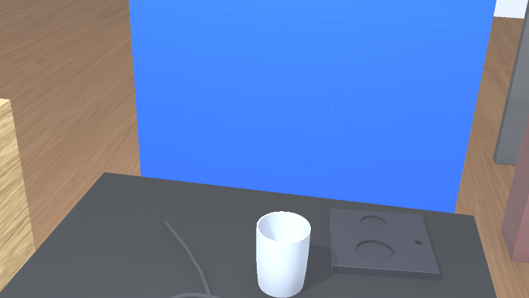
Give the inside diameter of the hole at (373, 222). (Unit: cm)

3.6 cm.

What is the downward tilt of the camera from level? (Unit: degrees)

28°.

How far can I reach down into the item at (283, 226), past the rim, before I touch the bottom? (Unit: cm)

7.7 cm.

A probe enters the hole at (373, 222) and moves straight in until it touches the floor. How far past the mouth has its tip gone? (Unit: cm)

0.4 cm.

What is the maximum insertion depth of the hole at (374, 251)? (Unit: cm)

0.5 cm.

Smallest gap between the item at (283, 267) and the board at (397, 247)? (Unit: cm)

3.8 cm.

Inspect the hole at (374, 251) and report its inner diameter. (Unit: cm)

4.9 cm.

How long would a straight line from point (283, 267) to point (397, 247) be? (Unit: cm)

17.9 cm.

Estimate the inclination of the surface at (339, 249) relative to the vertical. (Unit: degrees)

90°.

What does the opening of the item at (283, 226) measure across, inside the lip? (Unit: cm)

5.8 cm.

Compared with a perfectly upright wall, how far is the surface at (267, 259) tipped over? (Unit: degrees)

2°.

